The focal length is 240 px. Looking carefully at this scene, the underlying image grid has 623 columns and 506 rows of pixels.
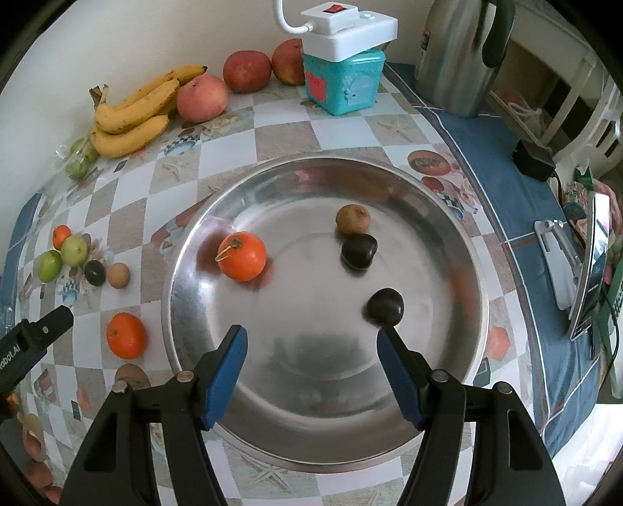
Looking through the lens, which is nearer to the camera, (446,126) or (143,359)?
(143,359)

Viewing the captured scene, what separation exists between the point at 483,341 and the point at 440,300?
0.050 m

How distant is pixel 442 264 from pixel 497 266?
0.075 m

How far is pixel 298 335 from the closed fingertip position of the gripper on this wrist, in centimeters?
4.5

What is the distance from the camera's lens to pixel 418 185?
173mm

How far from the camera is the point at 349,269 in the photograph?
0.610 feet

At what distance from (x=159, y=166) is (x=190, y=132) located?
0.209 ft

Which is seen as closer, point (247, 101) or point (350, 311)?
point (350, 311)

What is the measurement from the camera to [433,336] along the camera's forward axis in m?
0.162

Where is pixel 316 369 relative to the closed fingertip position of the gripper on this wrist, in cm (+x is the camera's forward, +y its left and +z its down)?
(3.3, -0.3, 3.7)

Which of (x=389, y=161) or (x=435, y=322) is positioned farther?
(x=389, y=161)

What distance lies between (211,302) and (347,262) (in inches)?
4.44

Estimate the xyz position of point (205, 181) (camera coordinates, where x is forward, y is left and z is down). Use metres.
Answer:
(0.222, 0.109, -0.091)

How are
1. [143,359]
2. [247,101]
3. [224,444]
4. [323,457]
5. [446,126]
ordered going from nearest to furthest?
[323,457] < [224,444] < [143,359] < [446,126] < [247,101]

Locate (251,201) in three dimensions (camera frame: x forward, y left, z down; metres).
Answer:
(0.191, 0.049, -0.056)

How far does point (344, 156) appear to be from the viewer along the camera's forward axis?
0.604 ft

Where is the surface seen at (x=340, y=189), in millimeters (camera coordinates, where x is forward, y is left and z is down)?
(199, -26, -68)

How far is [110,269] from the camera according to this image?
0.174 metres

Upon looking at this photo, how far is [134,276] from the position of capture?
19.2cm

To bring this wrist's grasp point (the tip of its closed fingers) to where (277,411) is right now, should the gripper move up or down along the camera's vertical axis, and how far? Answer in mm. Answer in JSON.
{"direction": "down", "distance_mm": 67}

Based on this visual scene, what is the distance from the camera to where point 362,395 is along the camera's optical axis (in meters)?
0.153

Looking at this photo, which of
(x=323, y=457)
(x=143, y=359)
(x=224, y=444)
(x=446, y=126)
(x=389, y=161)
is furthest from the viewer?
(x=446, y=126)

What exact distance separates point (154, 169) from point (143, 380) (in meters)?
0.240

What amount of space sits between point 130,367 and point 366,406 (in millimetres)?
209

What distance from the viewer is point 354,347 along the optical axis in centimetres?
16.6

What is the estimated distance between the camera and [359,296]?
179 mm

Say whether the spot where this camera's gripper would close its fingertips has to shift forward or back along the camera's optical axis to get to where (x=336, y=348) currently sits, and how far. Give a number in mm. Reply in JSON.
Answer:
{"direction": "forward", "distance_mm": 37}
